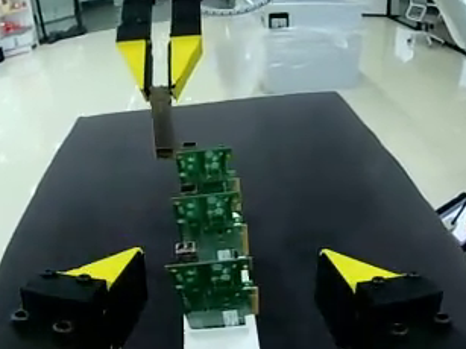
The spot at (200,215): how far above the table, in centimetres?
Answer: 12.8
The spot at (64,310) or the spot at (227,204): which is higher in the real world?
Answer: spot at (64,310)
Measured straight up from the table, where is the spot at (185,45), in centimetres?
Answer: 29.5
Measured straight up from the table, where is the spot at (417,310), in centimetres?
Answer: 27.6
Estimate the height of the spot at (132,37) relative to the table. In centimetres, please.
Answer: 30.3
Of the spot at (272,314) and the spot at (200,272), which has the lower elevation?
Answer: spot at (272,314)
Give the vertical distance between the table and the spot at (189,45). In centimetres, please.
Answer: 29.5
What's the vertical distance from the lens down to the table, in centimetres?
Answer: 34.9
